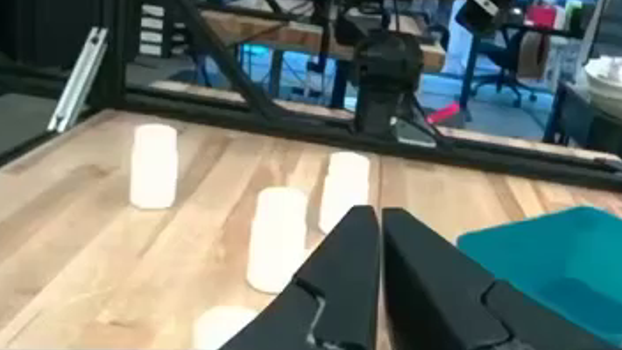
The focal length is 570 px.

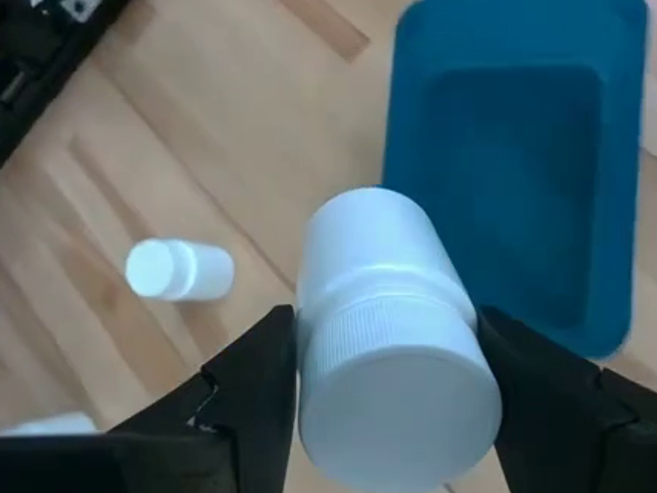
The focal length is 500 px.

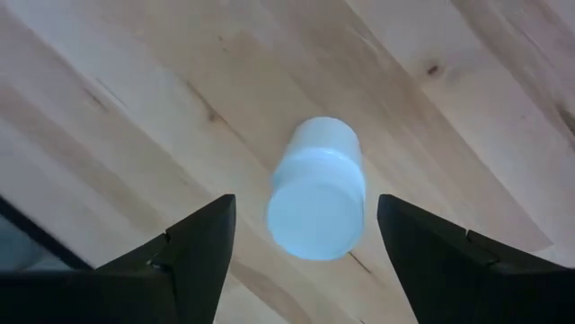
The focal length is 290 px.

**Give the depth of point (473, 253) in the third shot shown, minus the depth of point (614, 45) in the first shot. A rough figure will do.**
-343 cm

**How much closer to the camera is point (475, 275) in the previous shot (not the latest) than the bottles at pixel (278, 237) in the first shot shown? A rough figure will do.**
11 cm

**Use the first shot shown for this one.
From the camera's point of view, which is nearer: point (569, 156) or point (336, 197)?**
point (336, 197)

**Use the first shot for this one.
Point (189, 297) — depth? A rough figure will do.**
42 cm

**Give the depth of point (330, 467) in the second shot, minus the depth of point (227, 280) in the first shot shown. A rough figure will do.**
-36 cm

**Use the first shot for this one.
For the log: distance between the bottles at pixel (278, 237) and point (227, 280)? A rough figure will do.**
6 cm

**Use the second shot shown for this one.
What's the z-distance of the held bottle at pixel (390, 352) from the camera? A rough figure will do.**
8 cm

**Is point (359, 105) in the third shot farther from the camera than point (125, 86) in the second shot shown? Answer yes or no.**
no

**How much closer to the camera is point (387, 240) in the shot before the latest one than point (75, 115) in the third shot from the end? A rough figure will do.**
61 cm

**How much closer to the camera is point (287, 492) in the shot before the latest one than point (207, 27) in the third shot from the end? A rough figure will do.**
40 cm

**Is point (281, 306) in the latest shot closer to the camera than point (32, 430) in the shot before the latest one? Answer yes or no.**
yes

